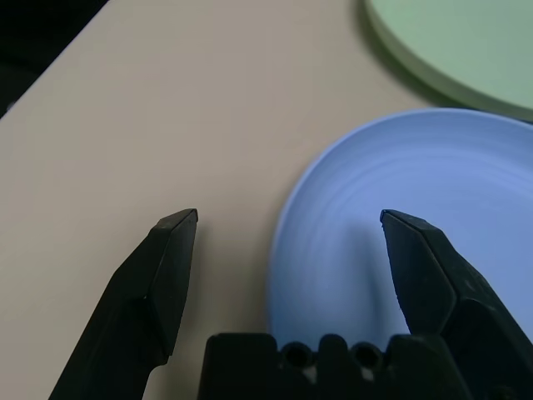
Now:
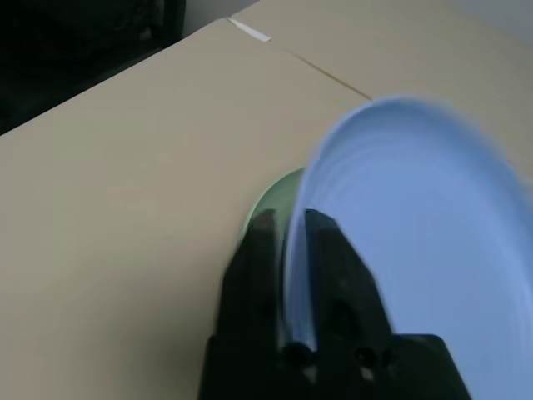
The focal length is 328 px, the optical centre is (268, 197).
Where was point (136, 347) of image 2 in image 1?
[307, 95]
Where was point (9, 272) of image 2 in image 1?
[191, 68]
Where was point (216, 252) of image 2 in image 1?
[335, 32]
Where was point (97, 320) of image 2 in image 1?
[271, 85]
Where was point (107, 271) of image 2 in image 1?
[260, 56]
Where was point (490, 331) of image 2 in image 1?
out of view
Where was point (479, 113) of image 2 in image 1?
out of view
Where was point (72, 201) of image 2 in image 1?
[205, 20]
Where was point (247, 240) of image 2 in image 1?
on the gripper
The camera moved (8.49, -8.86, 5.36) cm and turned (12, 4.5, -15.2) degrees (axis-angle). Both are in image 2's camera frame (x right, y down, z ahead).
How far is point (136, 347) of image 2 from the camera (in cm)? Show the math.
Same point in image 1: (307, 95)
Lens distortion: small
Without the rotation = (307, 95) rotated by (-12, -4.5, 15.2) degrees = (296, 176)
Parallax in y = 176 − 347 = -171 px
Pixels from centre = 176 − 197 = -21 px
Depth = (focal length × move down − pixels from centre × move ahead) ÷ parallax = (328 × (-8.86) − (-21) × 5.36) ÷ (-171) = (-2906.08 − (-112.56)) ÷ (-171) = -2793.52 ÷ (-171) = 16.3 cm
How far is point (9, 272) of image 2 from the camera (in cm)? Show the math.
Same point in image 1: (191, 68)
Lens distortion: small
Without the rotation = (191, 68) rotated by (-12, -4.5, 15.2) degrees = (196, 122)
Parallax in x = 196 − 9 = 187 px
Pixels from centre = 196 − 268 = -72 px
Depth = (focal length × move right − pixels from centre × move ahead) ÷ parallax = (328 × 8.49 − (-72) × 5.36) ÷ 187 = (2784.72 − (-385.92)) ÷ 187 = 3170.64 ÷ 187 = 17.0 cm
